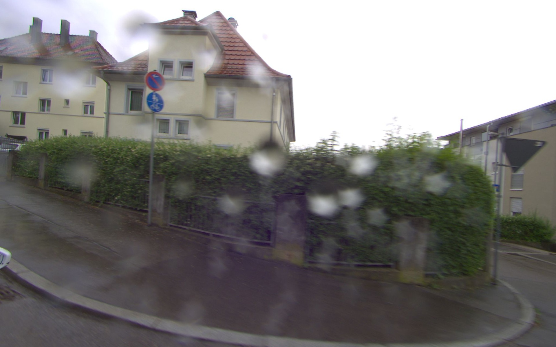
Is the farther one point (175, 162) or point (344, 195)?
point (175, 162)

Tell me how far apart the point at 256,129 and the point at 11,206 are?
940cm

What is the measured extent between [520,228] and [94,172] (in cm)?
2046

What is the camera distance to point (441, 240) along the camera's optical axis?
17.3ft

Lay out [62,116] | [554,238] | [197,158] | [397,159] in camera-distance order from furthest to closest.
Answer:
[62,116] > [554,238] > [197,158] > [397,159]

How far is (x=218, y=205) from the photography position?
5361 mm

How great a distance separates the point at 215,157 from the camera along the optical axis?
562 cm

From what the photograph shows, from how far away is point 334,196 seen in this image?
16.0ft

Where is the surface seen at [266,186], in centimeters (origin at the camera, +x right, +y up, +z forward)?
(-23, -9, 507)

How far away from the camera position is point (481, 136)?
2511 cm

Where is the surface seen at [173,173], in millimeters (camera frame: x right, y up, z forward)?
(-2233, 155, 6054)

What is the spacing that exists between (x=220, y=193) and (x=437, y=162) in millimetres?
4152

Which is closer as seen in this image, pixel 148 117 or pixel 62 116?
pixel 148 117

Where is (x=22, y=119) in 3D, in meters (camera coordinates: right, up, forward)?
(-25.91, 6.00, 28.82)

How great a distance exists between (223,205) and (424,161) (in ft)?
12.7

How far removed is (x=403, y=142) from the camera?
5.40m

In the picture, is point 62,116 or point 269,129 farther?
point 62,116

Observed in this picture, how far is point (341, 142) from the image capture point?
16.9ft

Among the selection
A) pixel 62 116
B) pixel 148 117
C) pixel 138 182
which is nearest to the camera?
pixel 138 182

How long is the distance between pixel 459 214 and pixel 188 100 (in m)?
11.9

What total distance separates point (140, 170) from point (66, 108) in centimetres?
2724

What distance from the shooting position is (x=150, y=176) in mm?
6534

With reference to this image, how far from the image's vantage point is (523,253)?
1294 centimetres
